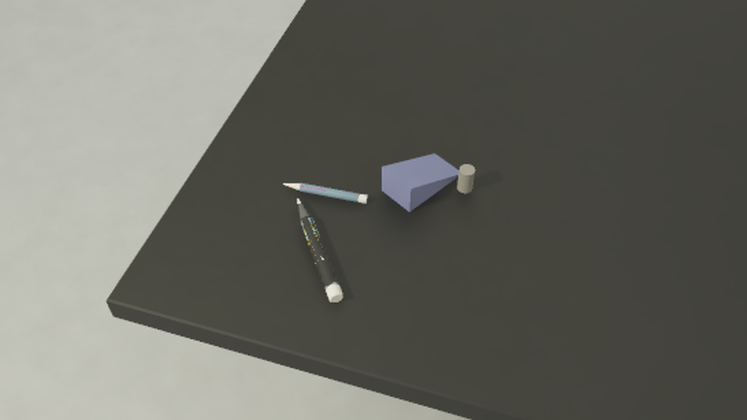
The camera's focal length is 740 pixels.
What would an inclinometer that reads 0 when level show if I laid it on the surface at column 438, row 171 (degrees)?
24°
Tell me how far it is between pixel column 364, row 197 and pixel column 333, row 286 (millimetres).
115 millimeters
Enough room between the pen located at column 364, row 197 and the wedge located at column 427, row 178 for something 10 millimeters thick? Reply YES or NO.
YES
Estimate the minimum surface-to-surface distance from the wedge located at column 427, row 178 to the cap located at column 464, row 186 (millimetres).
7 millimeters
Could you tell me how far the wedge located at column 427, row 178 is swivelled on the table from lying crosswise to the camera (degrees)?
43°
